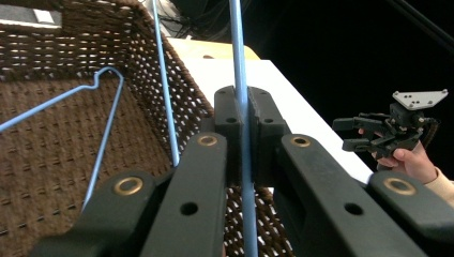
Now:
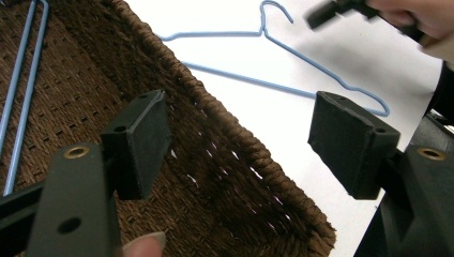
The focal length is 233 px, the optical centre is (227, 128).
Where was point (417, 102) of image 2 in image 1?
hidden
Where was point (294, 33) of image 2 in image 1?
hidden
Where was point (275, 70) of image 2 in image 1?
hidden
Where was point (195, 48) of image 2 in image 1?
hidden
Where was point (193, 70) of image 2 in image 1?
hidden
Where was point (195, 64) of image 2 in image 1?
hidden
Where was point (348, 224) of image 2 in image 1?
out of view
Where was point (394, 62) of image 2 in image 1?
[352, 176]
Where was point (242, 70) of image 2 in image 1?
hidden
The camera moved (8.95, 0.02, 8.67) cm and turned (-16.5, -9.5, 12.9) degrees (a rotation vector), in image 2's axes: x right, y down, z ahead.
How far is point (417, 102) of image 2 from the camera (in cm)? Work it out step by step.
Match in image 1: hidden, so can't triangulate
Estimated depth ≈ 37.5 cm
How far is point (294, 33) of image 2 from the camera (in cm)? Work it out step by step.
Match in image 1: hidden, so can't triangulate
Estimated depth ≈ 38.2 cm
